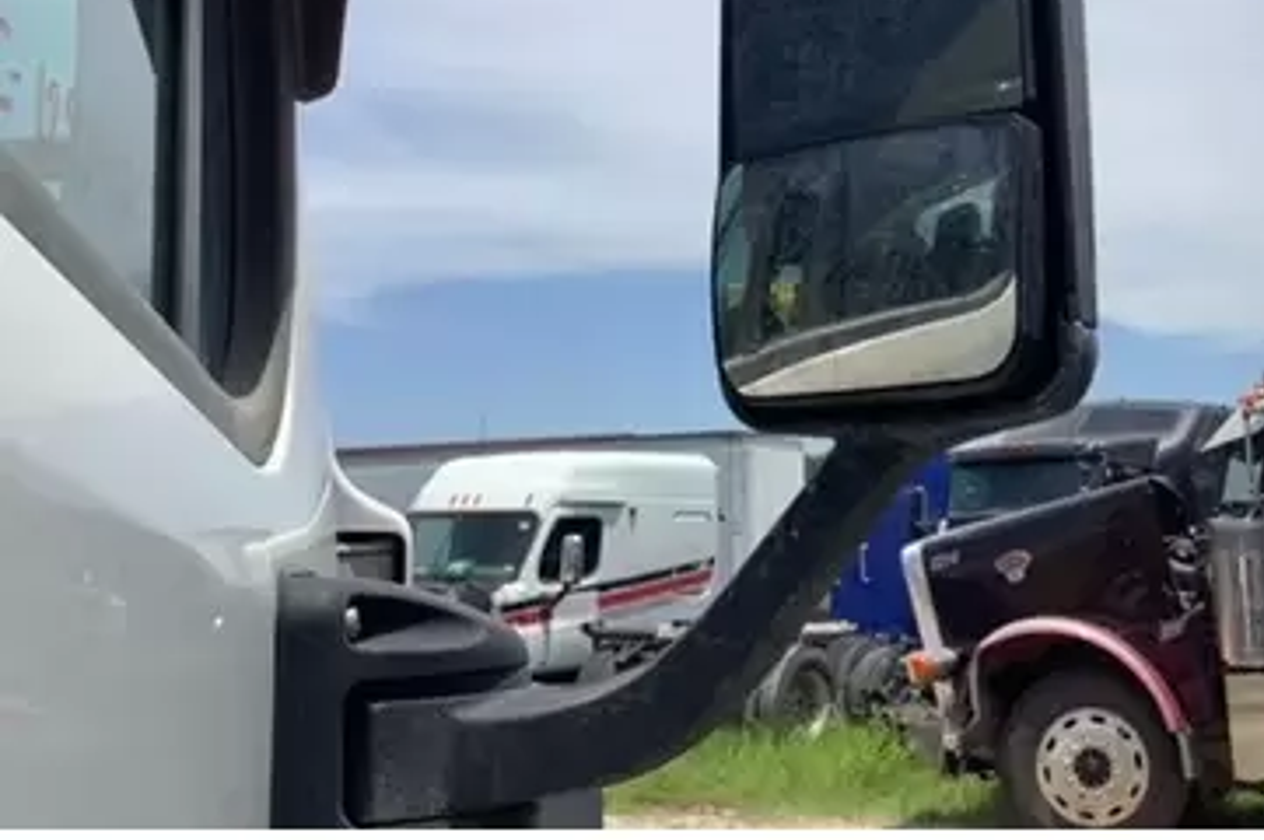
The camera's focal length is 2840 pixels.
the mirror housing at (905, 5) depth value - 7.7 ft
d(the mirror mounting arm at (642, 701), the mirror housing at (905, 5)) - 2.3 ft
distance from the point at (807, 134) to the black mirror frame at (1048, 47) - 0.7 ft
